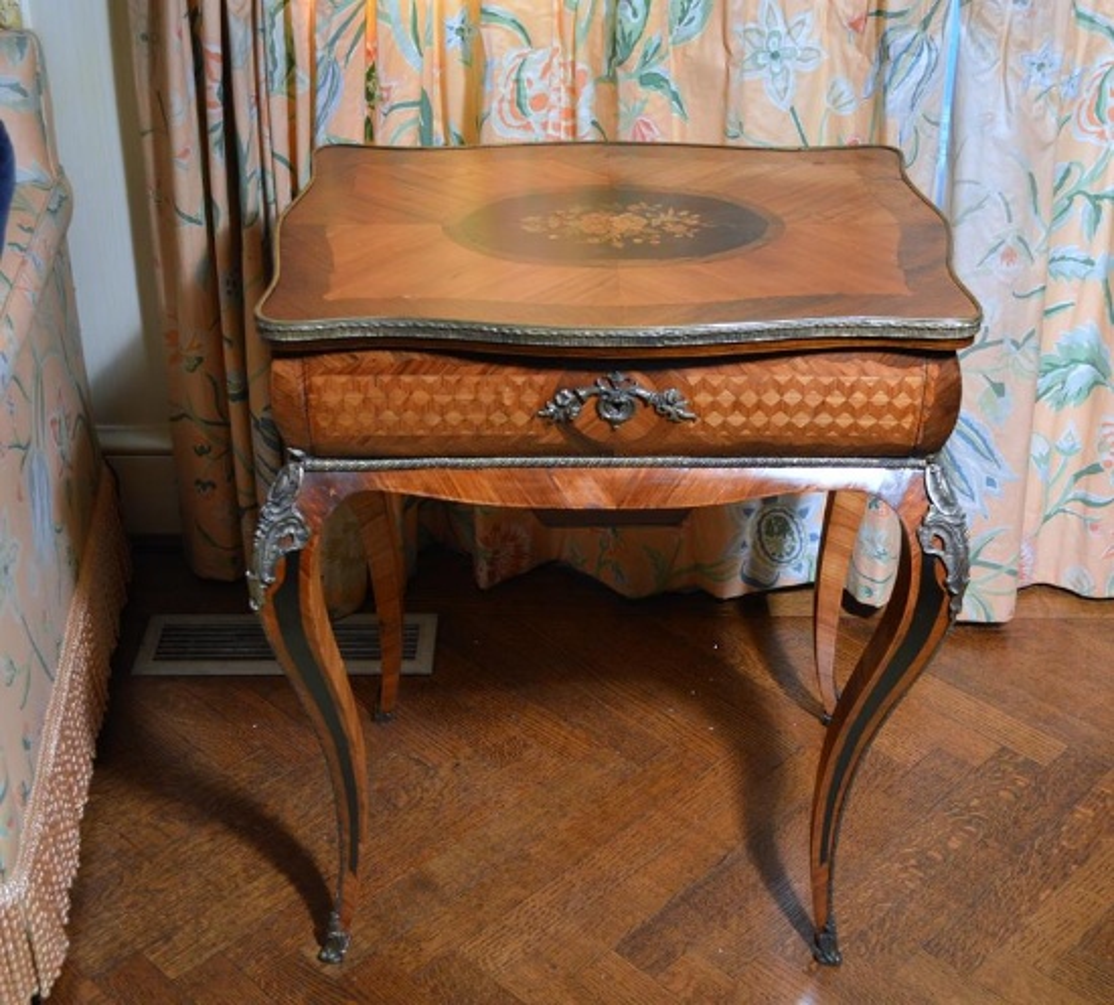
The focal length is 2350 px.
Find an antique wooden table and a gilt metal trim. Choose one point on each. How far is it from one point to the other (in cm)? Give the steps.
Antique wooden table: pixel (608, 388), depth ~ 198.9 cm
Gilt metal trim: pixel (620, 339), depth ~ 195.3 cm
Gap across the image ~ 4.0 cm
Depth gap = 198.9 - 195.3 = 3.6 cm
Straight-line distance = sqrt(gap across the image**2 + depth gap**2) = sqrt(4.0**2 + 3.6**2) = 5.4 cm
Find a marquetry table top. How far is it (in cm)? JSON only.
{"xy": [616, 248], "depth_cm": 211.7}
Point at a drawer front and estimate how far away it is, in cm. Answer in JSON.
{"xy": [618, 406], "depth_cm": 199.6}
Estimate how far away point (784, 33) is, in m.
2.52
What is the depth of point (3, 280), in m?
2.17
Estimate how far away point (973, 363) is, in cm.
265.1
